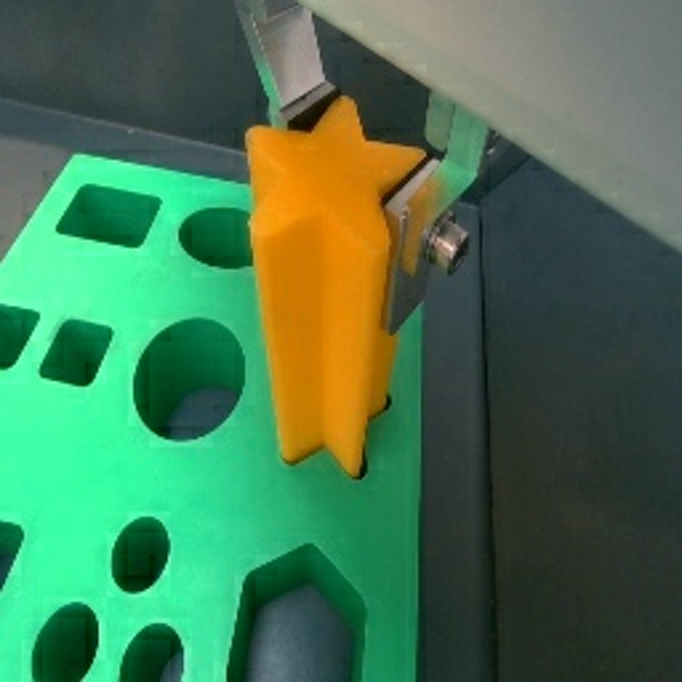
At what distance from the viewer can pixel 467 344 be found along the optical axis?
0.289 m

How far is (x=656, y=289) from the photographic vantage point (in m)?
0.214

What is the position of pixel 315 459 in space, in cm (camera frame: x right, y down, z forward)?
(-0.8, 4.0, 18.9)

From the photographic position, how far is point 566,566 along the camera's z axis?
7.64 inches

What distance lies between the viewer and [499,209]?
0.332m

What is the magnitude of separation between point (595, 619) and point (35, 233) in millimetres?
323

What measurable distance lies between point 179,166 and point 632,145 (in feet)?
1.156

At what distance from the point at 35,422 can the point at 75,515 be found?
4.3cm

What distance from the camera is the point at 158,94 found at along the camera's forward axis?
0.356 metres

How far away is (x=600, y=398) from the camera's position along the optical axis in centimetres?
21.3

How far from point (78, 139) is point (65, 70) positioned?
0.048 metres

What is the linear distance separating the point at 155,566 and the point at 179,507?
0.033 metres

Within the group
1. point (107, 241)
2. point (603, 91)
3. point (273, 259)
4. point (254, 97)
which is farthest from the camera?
point (254, 97)

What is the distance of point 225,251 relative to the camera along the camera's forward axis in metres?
0.275

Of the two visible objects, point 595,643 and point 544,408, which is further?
point 544,408

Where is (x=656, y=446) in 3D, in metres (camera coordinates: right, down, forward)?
(0.147, 0.036, 0.187)

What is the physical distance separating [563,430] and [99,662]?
0.226m

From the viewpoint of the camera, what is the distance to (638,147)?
0.202ft

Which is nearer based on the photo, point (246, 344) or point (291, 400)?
point (291, 400)

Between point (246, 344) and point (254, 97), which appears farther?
point (254, 97)

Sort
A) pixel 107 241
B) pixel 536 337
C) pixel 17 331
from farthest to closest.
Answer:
pixel 107 241, pixel 536 337, pixel 17 331

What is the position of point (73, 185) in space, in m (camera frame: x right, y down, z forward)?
(-0.163, -0.073, 0.259)

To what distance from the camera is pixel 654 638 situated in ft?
0.529
